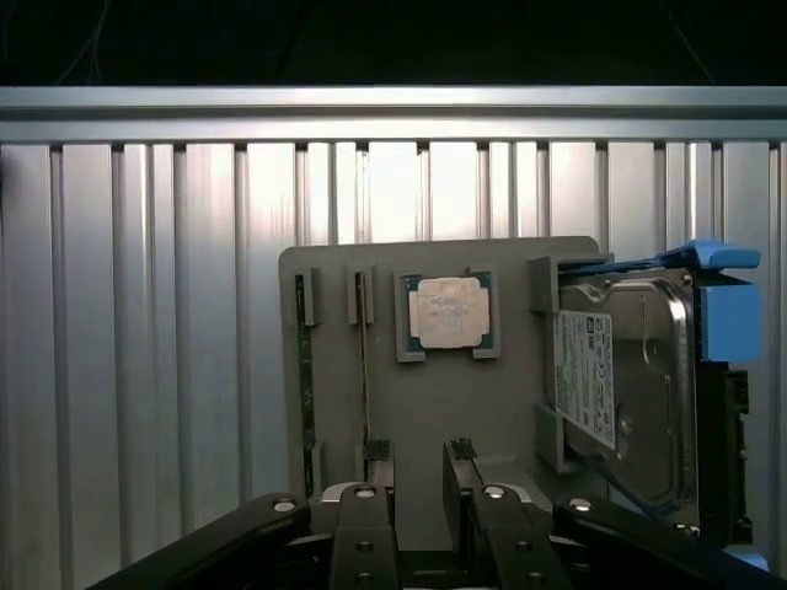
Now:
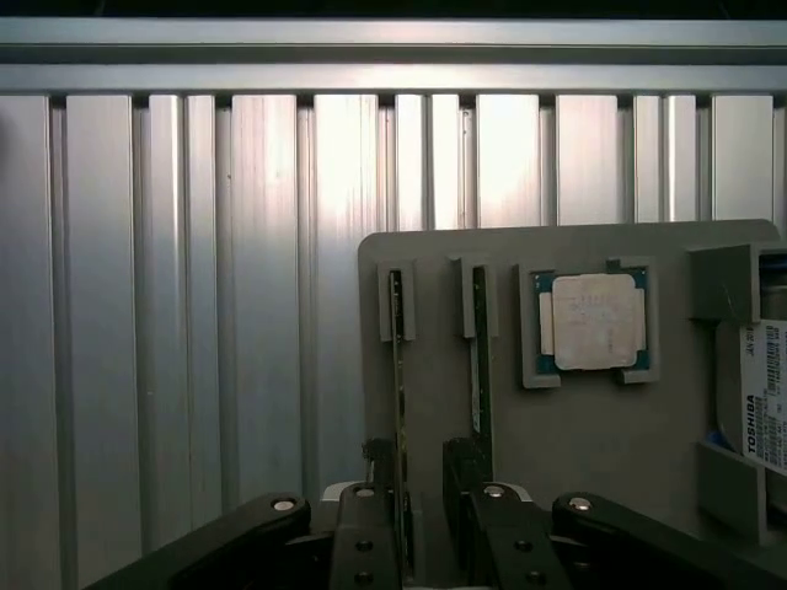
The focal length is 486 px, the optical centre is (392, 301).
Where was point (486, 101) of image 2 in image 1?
[376, 147]
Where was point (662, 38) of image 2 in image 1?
[509, 99]
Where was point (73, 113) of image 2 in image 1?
[67, 158]
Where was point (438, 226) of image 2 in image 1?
[340, 241]
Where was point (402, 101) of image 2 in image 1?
[313, 147]
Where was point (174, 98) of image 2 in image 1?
[142, 146]
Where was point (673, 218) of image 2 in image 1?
[520, 233]
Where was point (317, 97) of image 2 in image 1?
[249, 145]
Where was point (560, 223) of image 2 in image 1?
[432, 237]
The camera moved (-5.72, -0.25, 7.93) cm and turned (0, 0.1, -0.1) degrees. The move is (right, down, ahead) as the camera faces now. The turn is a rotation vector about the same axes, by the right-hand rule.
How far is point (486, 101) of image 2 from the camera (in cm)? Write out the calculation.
In image 1: (376, 147)
Lens distortion: small
Without the rotation = (376, 147) rotated by (0, -0.1, 0.1) degrees = (375, 147)
Parallax in x = 375 − 486 = -111 px
Pixels from centre = 375 − 392 = -17 px
Depth = (focal length × move right − pixels from centre × move ahead) ÷ parallax = (486 × (-5.72) − (-17) × 7.93) ÷ (-111) = (-2779.92 − (-134.81)) ÷ (-111) = -2645.11 ÷ (-111) = 23.8 cm
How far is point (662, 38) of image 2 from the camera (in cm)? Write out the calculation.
In image 1: (509, 99)
Lens distortion: small
Without the rotation = (509, 99) rotated by (0, -0.1, 0.1) degrees = (508, 99)
Parallax in x = 508 − 662 = -154 px
Pixels from centre = 508 − 392 = 116 px
Depth = (focal length × move right − pixels from centre × move ahead) ÷ parallax = (486 × (-5.72) − 116 × 7.93) ÷ (-154) = (-2779.92 − 919.88) ÷ (-154) = -3699.8 ÷ (-154) = 24.0 cm
